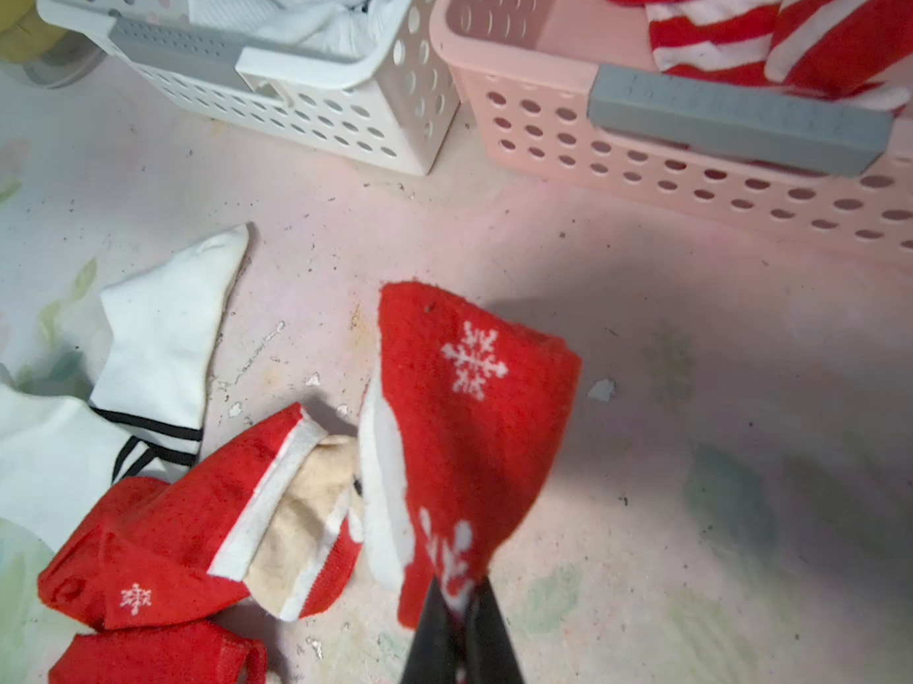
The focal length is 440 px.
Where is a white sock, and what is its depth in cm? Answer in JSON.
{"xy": [50, 455], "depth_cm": 25.5}
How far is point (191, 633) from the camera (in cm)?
20.6
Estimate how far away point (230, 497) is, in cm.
20.4
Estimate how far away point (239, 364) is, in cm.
25.1
